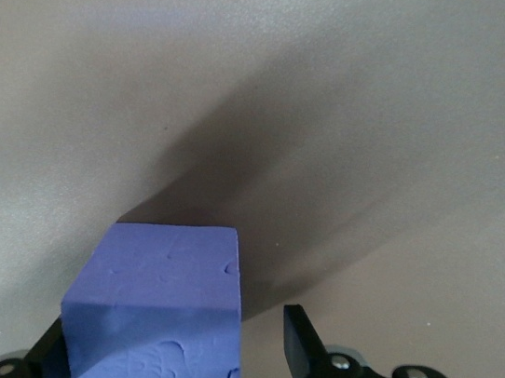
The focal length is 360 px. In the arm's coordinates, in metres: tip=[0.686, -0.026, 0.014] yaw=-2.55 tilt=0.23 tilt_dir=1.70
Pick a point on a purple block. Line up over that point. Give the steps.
Purple block: pixel (158, 323)
Spot straight below the gripper: (185, 312)
Offset right in the picture ≈ -0.002 m
Offset up in the picture ≈ 0.026 m, after correcting for the viewing angle (in raw pixels, the point is below the landing spot)
Picture right, in the arm's axes = (cos(yaw), sin(yaw)) = (cos(-2.55), sin(-2.55)) = (-0.830, -0.558)
Picture up, in the arm's axes = (-sin(yaw), cos(yaw)) = (0.558, -0.830)
Move = offset right · picture right + offset up · picture up = -0.002 · (-0.830, -0.558) + 0.026 · (0.558, -0.830) = (0.016, -0.020) m
New position = tip + move = (0.686, -0.026) + (0.016, -0.020) = (0.702, -0.046) m
Length of the move = √(0.016² + (-0.020)²) = 0.026 m
Lined up before moving (within 0.02 m)? 0.026 ≥ 0.02, so no
